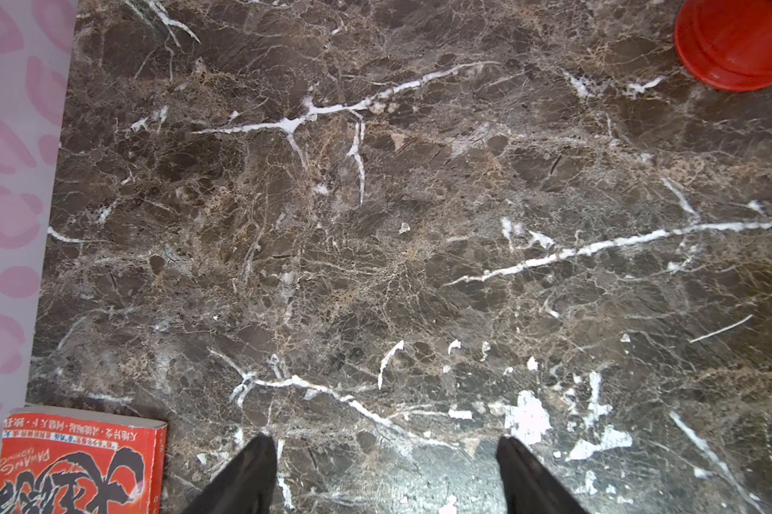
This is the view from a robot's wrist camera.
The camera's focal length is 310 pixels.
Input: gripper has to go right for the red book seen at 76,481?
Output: No.
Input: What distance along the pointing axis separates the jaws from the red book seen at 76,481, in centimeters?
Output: 10.7 centimeters.
